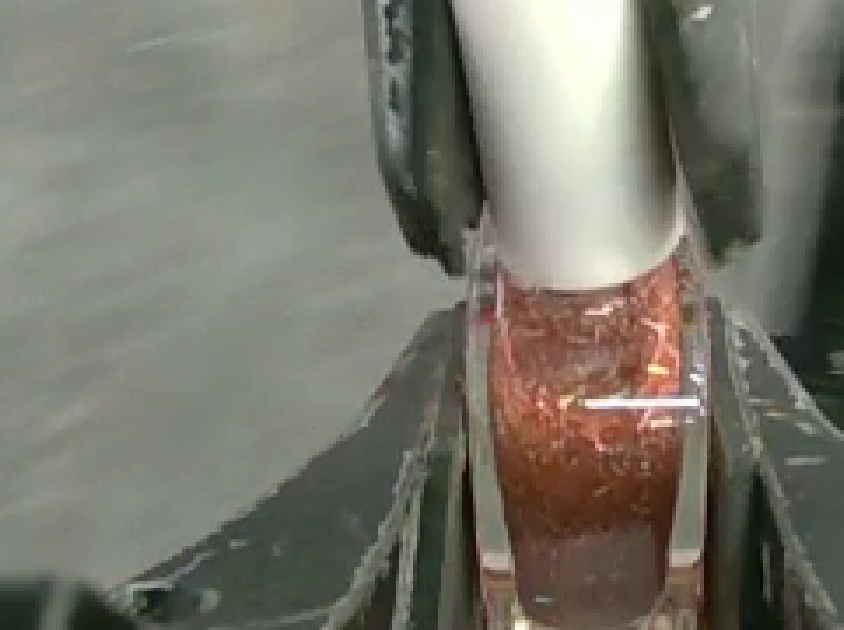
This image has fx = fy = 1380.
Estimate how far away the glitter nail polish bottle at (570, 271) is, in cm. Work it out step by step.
Actual size ≈ 1.9 cm
Edges: (473, 278), (700, 264)
Apparent size = √((700 - 473)² + (278 - 264)²) = 227 px
Depth = focal length · actual size / apparent size = 1380 · 1.9 / 227 = 11.6 cm
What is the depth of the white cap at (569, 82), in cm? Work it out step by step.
Actual size ≈ 1.4 cm
Edges: (470, 101), (649, 67)
Apparent size = √((649 - 470)² + (101 - 67)²) = 182 px
Depth = focal length · actual size / apparent size = 1380 · 1.4 / 182 = 10.6 cm
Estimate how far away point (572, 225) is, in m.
0.109
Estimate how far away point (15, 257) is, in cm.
59.3
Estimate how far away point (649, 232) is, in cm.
11.2
